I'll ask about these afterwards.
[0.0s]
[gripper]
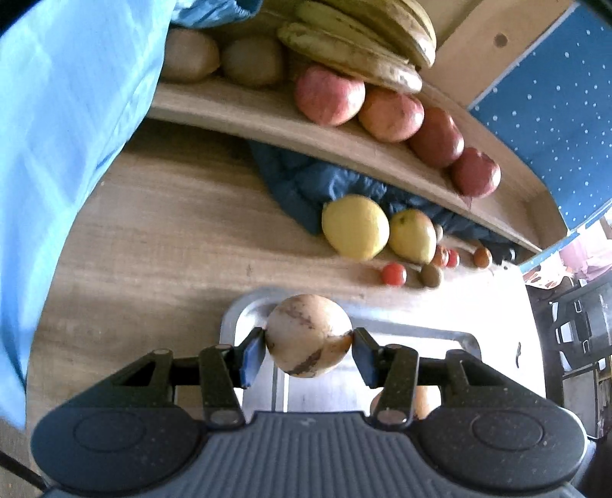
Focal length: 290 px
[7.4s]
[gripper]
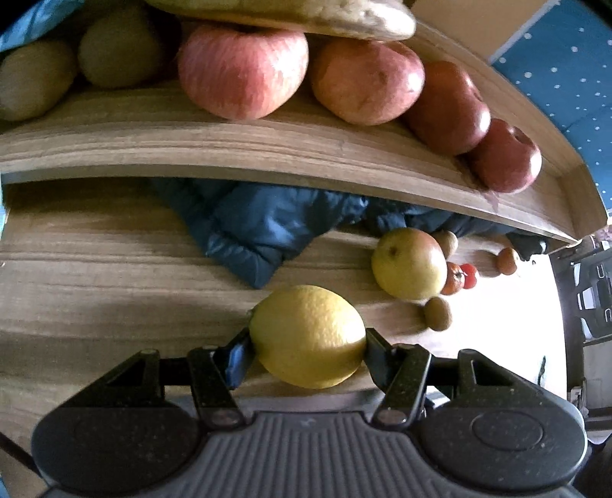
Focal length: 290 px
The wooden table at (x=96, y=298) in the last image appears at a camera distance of 14.3 centimeters.
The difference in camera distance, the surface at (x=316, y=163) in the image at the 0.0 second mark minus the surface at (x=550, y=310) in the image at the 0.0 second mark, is -115.8 centimeters.
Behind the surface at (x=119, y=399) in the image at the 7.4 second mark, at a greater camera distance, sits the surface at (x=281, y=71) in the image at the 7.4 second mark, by 4.9 centimeters.
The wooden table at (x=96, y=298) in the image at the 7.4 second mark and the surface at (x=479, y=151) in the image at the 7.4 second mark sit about 29.4 centimeters from each other.
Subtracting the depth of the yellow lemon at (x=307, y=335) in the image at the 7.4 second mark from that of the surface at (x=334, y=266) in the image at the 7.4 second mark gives 8.6 centimeters.
